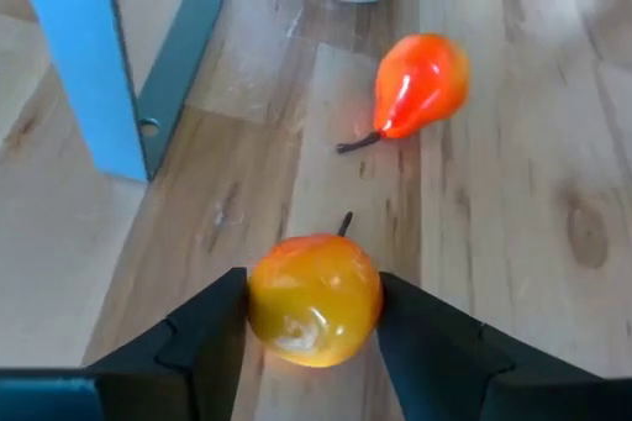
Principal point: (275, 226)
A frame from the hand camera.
Could you estimate the x, y, z coordinates of the orange toy pear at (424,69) relative to the camera? I'd like them in mm, and the axes are x right, y up, z backward. -> 48, 50, -127
